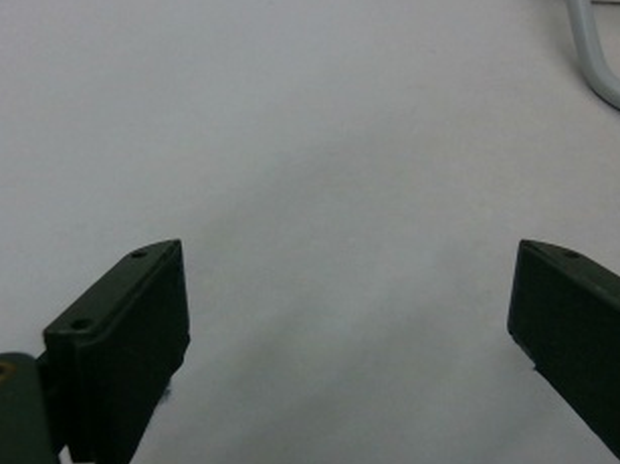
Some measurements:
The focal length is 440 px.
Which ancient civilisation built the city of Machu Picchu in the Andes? Machu Picchu was built by the Inca civilisation.
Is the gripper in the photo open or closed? The gripper is open.
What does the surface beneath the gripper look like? A plain, pale grey surface
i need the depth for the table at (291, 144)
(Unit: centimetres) 15.4
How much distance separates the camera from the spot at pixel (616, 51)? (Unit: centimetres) 15.8
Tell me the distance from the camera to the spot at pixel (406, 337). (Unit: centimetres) 11.8
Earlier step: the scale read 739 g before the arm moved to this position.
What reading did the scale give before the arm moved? 739 g
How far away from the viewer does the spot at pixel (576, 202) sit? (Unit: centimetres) 13.1
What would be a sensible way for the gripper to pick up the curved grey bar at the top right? Close the jaws across the bar
